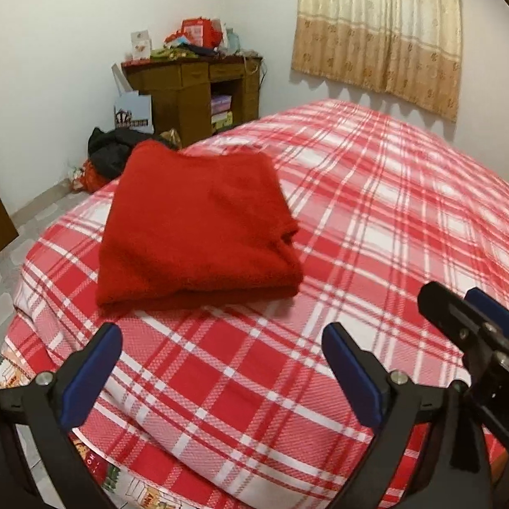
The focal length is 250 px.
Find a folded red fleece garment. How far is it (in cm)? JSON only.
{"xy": [196, 228], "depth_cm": 21.8}
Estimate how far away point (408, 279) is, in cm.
23.6
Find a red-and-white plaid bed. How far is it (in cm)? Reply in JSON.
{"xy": [393, 228], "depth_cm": 30.3}
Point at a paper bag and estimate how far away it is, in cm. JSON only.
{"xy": [133, 114], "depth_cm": 155.1}
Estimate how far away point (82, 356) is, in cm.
7.5
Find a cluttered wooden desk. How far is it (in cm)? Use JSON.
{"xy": [194, 91], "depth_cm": 143.6}
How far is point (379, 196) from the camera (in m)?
0.36
